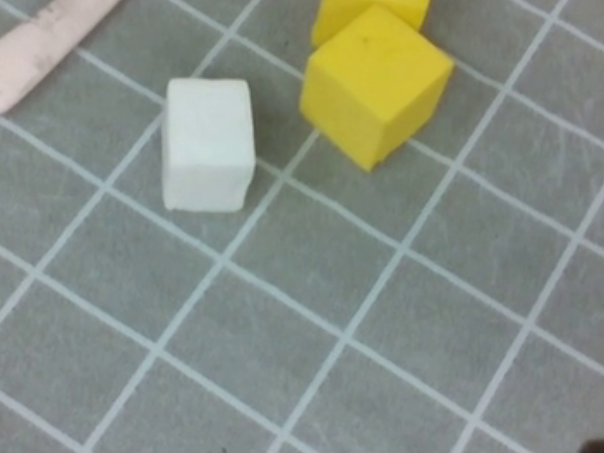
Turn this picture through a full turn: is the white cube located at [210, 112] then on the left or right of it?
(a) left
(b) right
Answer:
a
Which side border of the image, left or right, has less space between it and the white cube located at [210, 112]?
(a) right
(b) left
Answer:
b
